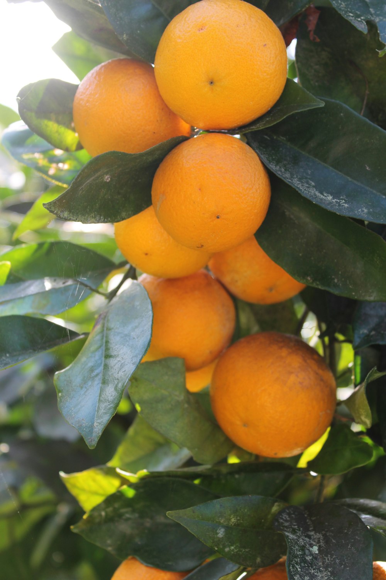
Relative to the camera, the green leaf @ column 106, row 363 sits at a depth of 42.2 centimeters.
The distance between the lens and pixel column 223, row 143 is 44.4 centimeters.
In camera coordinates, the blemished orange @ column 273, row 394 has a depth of 49.0 centimeters.
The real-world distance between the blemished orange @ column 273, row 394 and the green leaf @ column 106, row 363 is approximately 12.1 centimeters.
